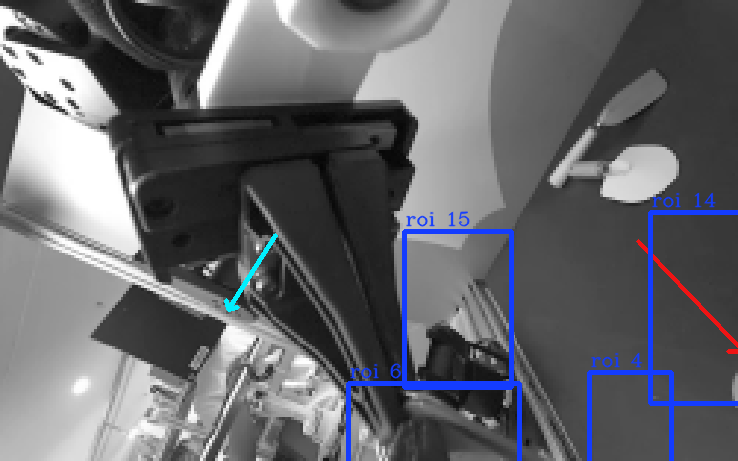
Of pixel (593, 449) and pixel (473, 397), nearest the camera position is pixel (593, 449).
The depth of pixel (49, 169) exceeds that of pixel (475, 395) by 33.8 cm.
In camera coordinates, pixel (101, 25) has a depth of 15.6 cm.
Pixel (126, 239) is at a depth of 81.1 cm.
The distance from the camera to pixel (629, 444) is 28.7 cm.
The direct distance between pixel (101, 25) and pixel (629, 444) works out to 43.8 cm.
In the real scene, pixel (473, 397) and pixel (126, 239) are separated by 75.0 cm, point to point.
